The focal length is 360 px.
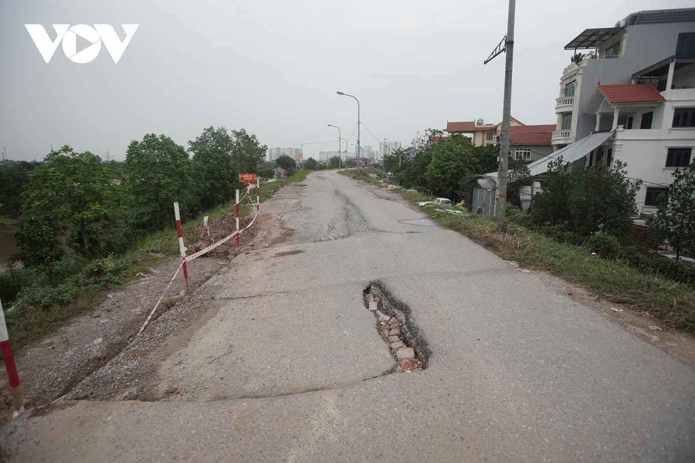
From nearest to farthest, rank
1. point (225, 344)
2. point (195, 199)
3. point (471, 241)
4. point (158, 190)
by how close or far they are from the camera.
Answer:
point (225, 344), point (471, 241), point (158, 190), point (195, 199)

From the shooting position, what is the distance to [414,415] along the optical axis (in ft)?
8.84

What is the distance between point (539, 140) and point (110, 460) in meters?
40.6

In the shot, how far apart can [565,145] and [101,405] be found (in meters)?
33.5

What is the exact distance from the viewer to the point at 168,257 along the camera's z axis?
24.6ft

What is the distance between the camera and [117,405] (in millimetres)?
2908

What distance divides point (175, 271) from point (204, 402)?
171 inches

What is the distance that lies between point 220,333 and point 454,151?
26.8 m

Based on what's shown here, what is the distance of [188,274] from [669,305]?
7282mm

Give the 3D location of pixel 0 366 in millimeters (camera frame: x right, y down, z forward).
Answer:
(-3306, 1290, 3396)

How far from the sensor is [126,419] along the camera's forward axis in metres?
2.74

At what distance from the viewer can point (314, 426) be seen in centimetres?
261

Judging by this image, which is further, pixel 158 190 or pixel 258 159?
pixel 258 159

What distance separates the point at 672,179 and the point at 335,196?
19.9 m

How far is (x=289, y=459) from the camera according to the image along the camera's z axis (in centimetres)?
234

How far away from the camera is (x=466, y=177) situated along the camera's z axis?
77.6 feet

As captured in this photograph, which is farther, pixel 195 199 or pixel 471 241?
pixel 195 199

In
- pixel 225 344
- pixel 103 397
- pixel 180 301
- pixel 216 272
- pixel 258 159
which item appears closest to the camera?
pixel 103 397

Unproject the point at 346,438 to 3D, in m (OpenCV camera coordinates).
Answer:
(-0.01, 1.45, 2.49)

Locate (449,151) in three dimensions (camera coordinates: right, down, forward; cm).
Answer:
(805, -630, 2819)

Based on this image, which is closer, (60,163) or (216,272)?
(216,272)

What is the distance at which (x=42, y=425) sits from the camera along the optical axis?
266cm

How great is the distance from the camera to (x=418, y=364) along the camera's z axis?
351cm
